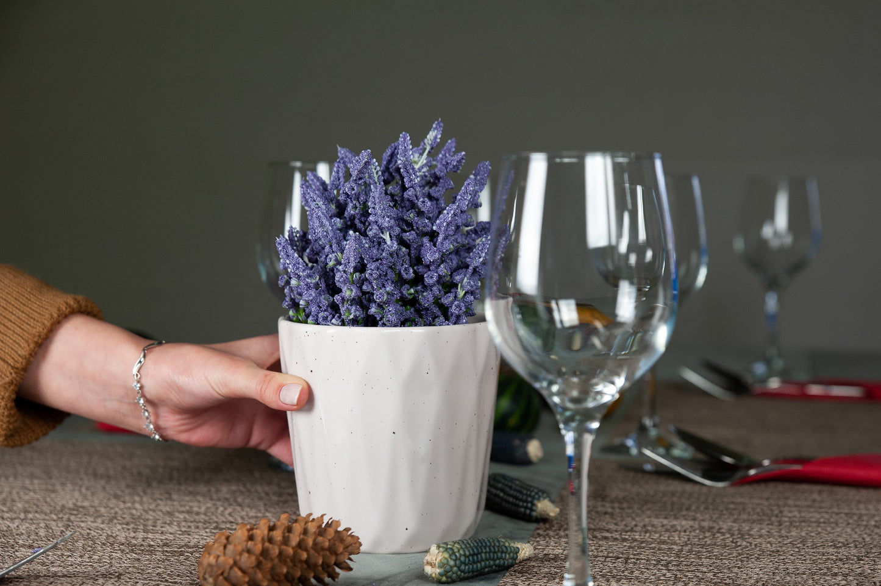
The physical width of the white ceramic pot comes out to 12.0 centimetres.
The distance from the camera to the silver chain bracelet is 77.2 centimetres.
